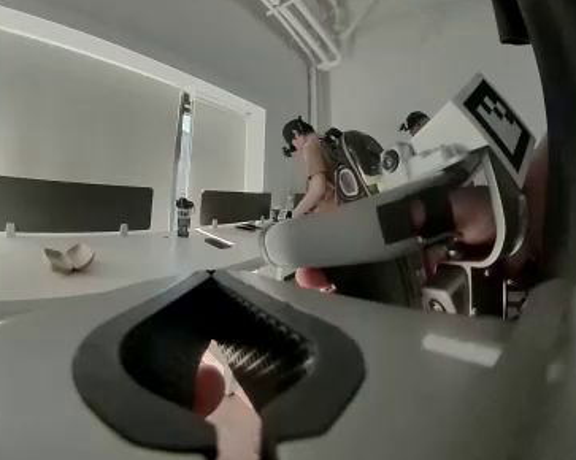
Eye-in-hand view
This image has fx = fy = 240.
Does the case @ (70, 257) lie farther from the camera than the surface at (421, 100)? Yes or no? No
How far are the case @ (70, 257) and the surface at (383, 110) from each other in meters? 3.41
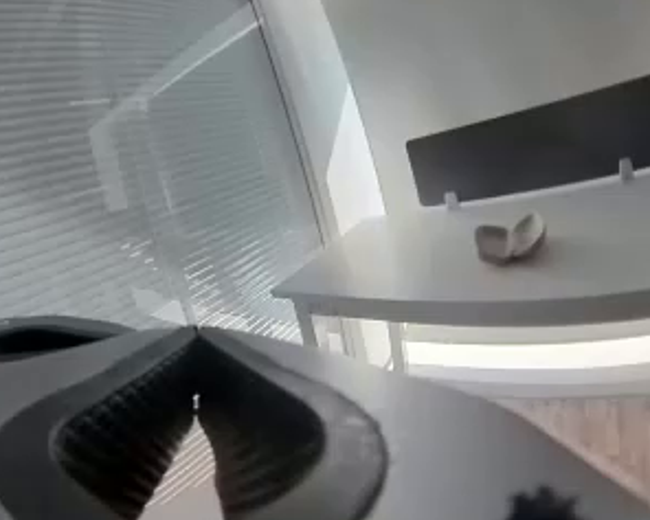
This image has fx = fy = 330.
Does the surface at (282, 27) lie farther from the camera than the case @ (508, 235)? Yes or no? Yes
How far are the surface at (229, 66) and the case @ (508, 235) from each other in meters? 0.84
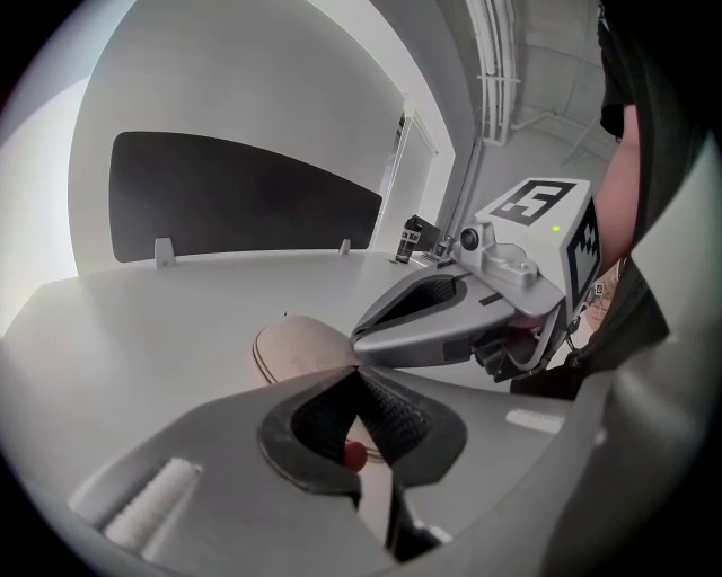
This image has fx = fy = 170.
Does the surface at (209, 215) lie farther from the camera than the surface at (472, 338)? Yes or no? Yes
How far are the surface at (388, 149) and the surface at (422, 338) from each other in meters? 1.12
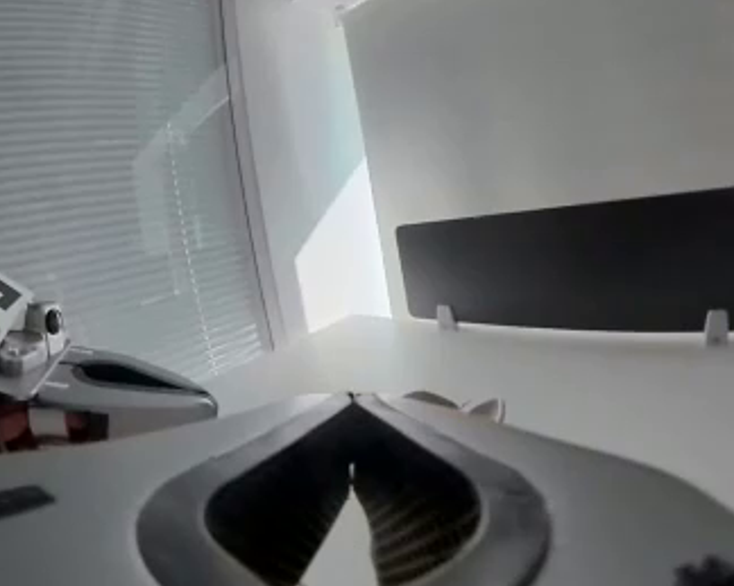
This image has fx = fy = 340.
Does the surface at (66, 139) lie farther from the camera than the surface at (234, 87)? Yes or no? No
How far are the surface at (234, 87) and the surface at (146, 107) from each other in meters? 0.23
